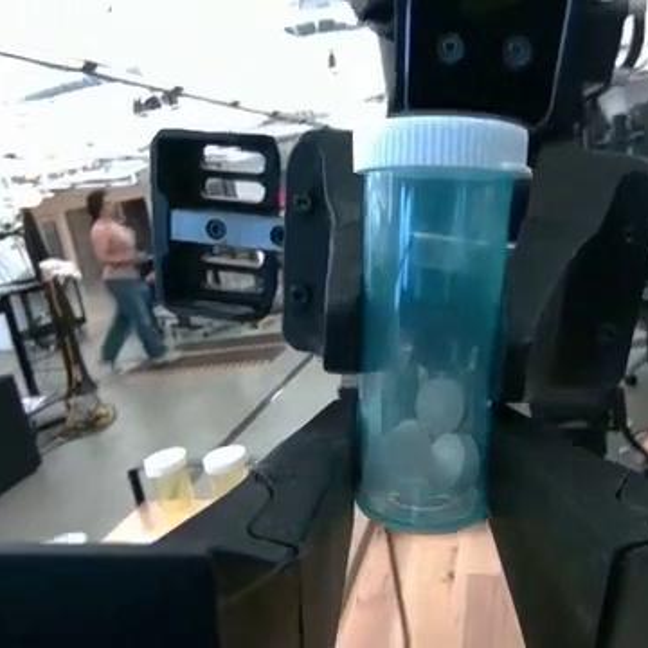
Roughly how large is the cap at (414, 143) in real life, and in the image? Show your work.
Real size ≈ 2.7 cm
Edges: (353, 142), (528, 146)
Size in the image = √((528 - 353)² + (146 - 142)²) = 175 px
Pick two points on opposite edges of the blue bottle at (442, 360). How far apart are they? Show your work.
Real size ≈ 6.3 cm
Edges: (442, 116), (442, 531)
Size in the image = 531 - 116 = 415 px
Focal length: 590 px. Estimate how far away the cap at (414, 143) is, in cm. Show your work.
Distance = focal length × real size / size in the image = 590 × 2.7 / 175 = 9.1 cm
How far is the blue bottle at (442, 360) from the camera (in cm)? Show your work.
Distance = focal length × real size / size in the image = 590 × 6.3 / 415 = 9.0 cm
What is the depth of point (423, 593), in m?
0.52
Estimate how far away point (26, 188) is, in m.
4.78
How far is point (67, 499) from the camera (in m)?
2.73
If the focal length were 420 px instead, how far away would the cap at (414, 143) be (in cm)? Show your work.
Distance = focal length × real size / size in the image = 420 × 2.7 / 175 = 6.5 cm
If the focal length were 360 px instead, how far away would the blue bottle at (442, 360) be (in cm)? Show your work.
Distance = focal length × real size / size in the image = 360 × 6.3 / 415 = 5.5 cm
